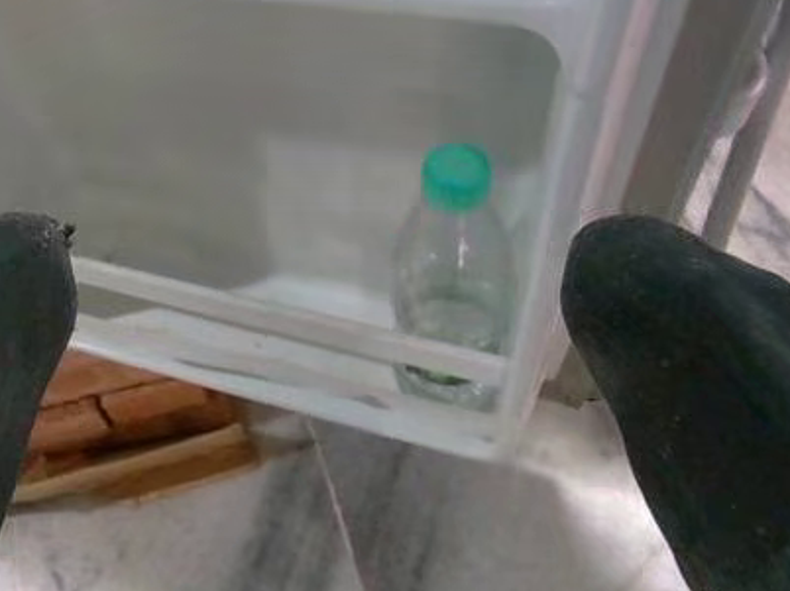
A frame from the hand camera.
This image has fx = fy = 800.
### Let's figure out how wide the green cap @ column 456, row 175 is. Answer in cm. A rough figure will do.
3 centimeters

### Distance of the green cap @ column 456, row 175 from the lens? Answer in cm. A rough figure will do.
37 centimeters

